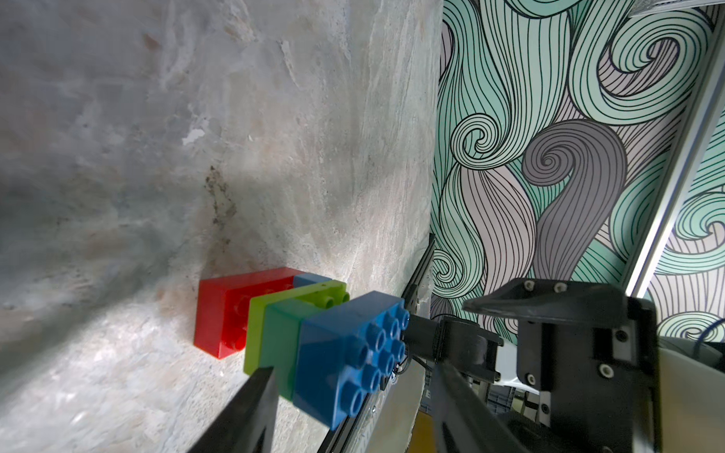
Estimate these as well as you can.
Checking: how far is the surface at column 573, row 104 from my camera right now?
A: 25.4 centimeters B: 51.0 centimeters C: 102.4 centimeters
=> B
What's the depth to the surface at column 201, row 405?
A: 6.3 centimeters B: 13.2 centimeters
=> B
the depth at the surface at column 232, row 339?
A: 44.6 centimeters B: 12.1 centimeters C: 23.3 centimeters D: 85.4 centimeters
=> B
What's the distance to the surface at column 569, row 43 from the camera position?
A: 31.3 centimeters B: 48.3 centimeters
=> B
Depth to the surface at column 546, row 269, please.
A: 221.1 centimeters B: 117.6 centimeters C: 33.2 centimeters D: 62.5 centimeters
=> D
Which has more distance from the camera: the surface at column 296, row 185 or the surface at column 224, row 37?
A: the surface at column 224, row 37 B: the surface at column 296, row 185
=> B
